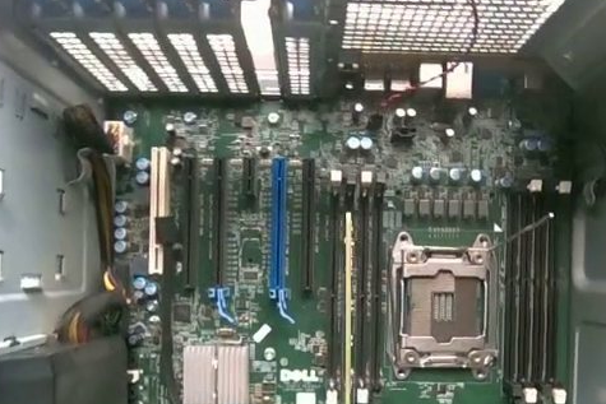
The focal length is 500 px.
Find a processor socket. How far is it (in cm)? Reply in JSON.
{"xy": [443, 289], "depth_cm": 34.8}
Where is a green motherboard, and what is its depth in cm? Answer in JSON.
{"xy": [299, 328], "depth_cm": 35.0}
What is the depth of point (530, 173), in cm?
35.0
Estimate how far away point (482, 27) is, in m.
0.280
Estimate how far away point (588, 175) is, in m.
0.336
